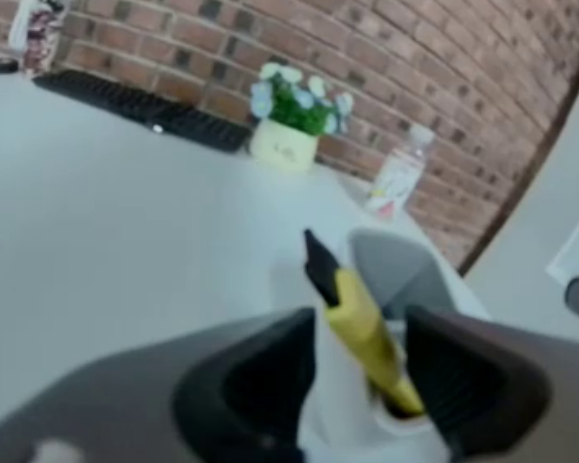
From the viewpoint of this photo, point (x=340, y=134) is 54.1 centimetres away.
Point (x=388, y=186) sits 37.4 centimetres from the camera.
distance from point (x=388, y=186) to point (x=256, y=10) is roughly 43.6 centimetres
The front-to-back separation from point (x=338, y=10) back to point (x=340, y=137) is 17.0 centimetres.
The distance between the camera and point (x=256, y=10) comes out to 38.1 centimetres.
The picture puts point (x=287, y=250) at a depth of 26.7 centimetres.
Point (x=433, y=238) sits 77.1 centimetres from the camera.
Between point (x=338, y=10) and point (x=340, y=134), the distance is 27.9 centimetres.
